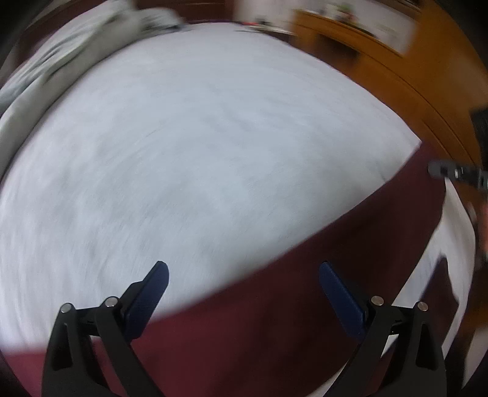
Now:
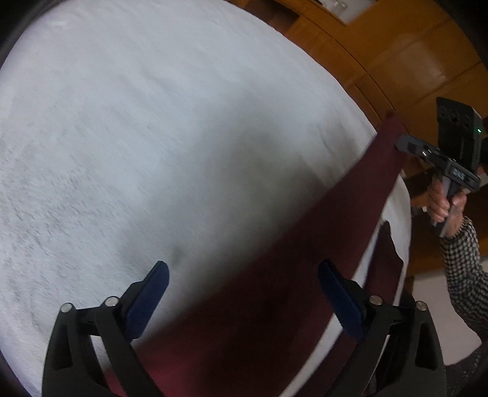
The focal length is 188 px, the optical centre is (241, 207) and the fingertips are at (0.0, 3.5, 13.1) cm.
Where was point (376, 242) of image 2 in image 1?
[431, 277]
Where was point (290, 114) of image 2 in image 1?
[351, 152]
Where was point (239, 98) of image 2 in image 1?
[307, 140]
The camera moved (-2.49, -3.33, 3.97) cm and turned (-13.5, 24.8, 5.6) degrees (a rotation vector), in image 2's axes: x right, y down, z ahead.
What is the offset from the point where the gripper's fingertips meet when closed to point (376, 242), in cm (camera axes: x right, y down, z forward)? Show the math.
In image 1: (431, 277)
Lens distortion: too large to triangulate
Depth ≈ 25.8 cm
Right of the camera ≈ 23.2 cm
Down from the camera ≈ 6.0 cm
From the fingertips = (right, down, depth) - fingertips = (23.2, 6.0, 25.8) - (0.0, 3.5, 13.1) = (23.2, 2.5, 12.7) cm
Would the fingertips close on that exact spot? no
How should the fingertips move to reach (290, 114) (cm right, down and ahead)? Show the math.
In image 1: (351, 152)
Lens distortion: too large to triangulate
Depth ≈ 26.7 cm
Right of the camera ≈ 7.8 cm
Down from the camera ≈ -14.8 cm
From the fingertips = (right, down, depth) - fingertips = (7.8, -14.8, 26.7) - (0.0, 3.5, 13.1) = (7.8, -18.3, 13.6) cm
Would the fingertips close on that exact spot? no
